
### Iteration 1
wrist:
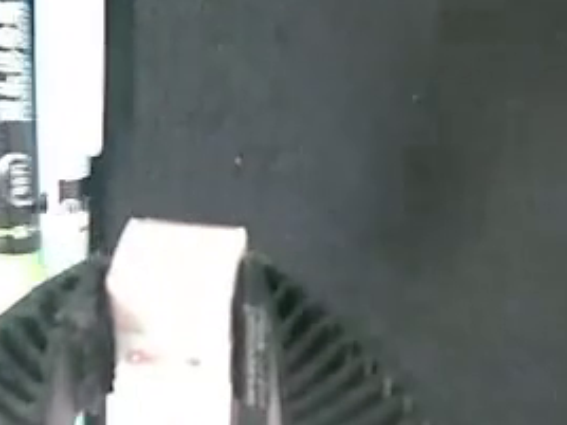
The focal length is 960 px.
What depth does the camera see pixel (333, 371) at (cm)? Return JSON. {"estimate_cm": 11.2}

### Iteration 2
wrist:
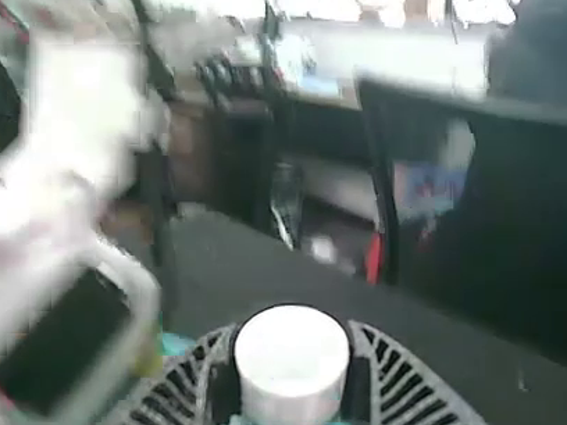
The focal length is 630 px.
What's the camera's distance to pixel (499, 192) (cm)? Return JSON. {"estimate_cm": 68.7}

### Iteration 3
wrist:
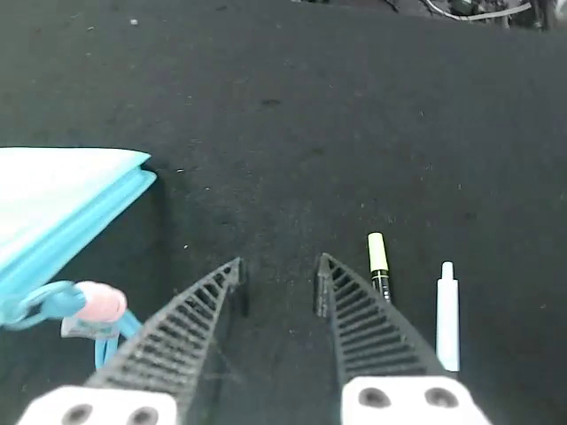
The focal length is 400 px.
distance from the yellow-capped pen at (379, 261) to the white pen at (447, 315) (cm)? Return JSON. {"estimate_cm": 4.7}
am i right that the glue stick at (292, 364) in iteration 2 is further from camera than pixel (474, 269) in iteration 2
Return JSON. {"estimate": false}
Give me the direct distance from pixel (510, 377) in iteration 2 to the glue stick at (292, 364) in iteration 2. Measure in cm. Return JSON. {"estimate_cm": 35.4}
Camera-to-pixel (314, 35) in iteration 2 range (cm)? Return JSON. {"estimate_cm": 303.2}
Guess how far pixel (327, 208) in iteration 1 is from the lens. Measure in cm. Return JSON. {"estimate_cm": 20.8}
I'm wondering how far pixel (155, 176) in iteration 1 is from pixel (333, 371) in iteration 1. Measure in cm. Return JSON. {"estimate_cm": 10.2}
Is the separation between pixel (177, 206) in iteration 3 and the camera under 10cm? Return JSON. {"estimate": false}
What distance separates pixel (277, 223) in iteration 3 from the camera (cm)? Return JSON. {"estimate_cm": 27.1}
